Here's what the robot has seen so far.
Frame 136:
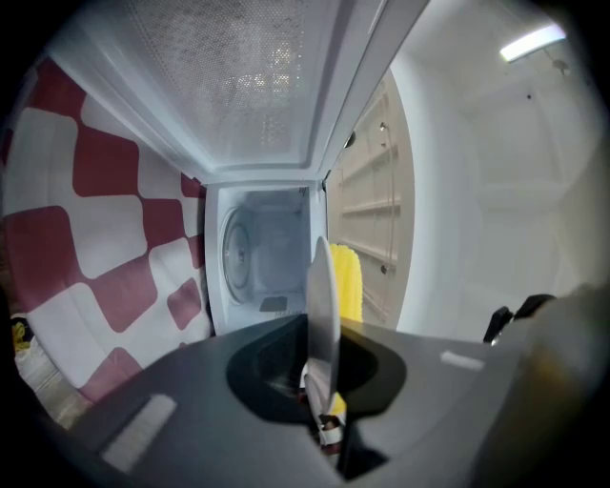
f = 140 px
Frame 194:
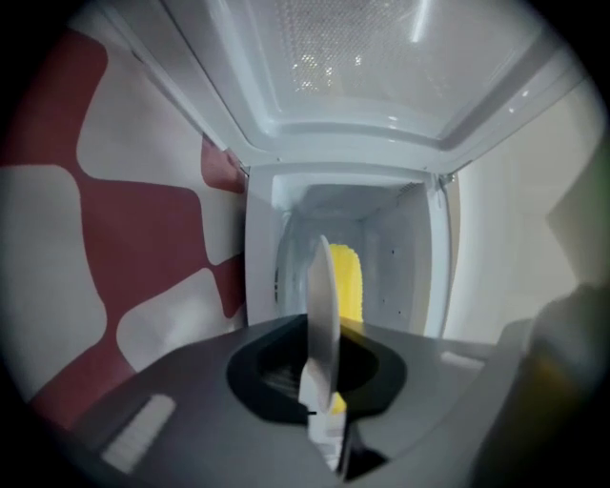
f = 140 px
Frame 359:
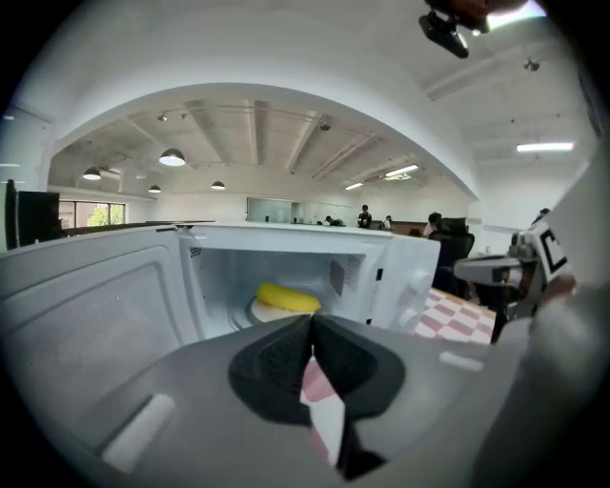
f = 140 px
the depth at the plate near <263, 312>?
The distance between the lens and the plate near <263, 312> is 11.9 in.

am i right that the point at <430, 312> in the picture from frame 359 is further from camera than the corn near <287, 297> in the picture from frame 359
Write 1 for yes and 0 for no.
1

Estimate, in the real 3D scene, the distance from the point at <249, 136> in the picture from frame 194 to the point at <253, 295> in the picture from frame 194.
The vector from the point at <249, 136> in the picture from frame 194 to the point at <253, 295> in the picture from frame 194 has a length of 5.8 in.

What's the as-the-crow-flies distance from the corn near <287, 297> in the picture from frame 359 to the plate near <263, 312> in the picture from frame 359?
Measured point to point, the corn near <287, 297> in the picture from frame 359 and the plate near <263, 312> in the picture from frame 359 are 2.6 in apart.

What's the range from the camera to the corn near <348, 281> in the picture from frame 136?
In camera coordinates, the corn near <348, 281> in the picture from frame 136 has a depth of 4.8 in.

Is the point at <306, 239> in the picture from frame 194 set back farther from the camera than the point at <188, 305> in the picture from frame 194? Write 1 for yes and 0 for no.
1

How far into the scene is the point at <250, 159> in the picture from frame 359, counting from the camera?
The camera's distance to the point at <250, 159> in the picture from frame 359 comes out to 166.8 in.

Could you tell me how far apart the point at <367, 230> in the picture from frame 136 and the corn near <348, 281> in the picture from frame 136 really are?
The direct distance between the point at <367, 230> in the picture from frame 136 and the corn near <348, 281> in the picture from frame 136 works out to 166.7 in.

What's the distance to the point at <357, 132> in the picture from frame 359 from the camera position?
The point at <357, 132> in the picture from frame 359 is at a depth of 103.1 in.

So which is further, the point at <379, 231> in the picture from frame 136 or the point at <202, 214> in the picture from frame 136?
Measured from the camera, the farther of the point at <379, 231> in the picture from frame 136 and the point at <202, 214> in the picture from frame 136 is the point at <379, 231> in the picture from frame 136.

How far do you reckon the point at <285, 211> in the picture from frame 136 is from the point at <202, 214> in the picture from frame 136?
distance from the point at <285, 211> in the picture from frame 136 to the point at <202, 214> in the picture from frame 136 is roughly 11.0 in

